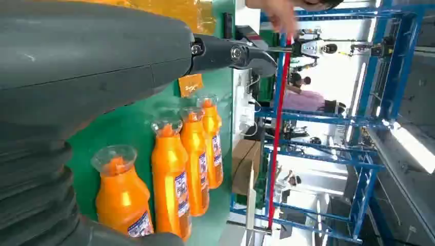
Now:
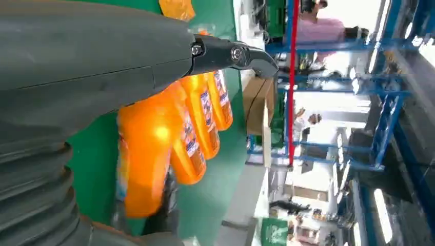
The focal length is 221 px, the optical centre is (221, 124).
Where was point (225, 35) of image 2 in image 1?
[223, 102]
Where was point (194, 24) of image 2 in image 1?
[201, 94]
